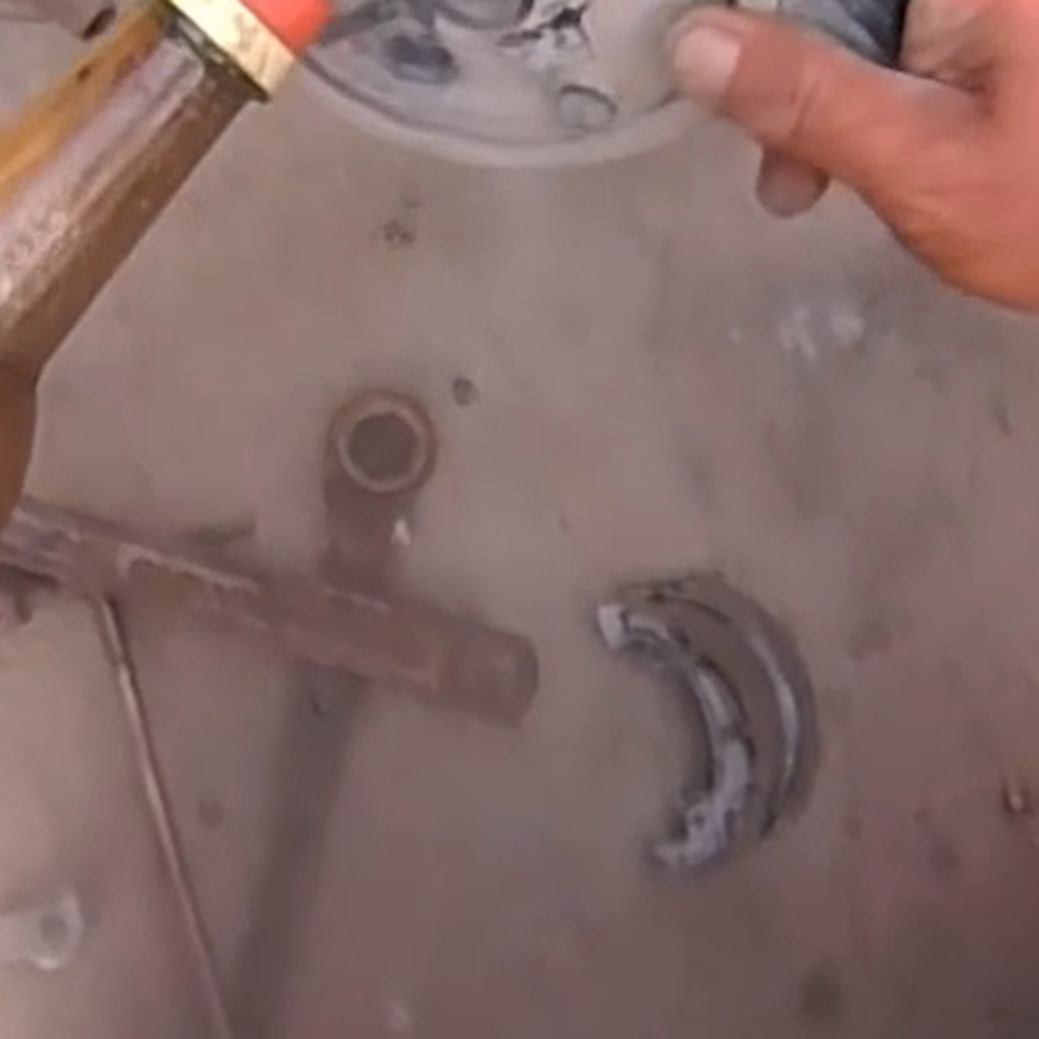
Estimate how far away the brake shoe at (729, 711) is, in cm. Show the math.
Opposite edges: (653, 579), (718, 864)
Real size across the line of sight ~ 10.4 cm
Size in pixels = sqrt((718 - 653)**2 + (864 - 579)**2) = 292 px
Focal length ~ 1620 px
Distance from the camera = focal length * real size / size in pixels = 1620 * 10.4 / 292 = 57.7 cm
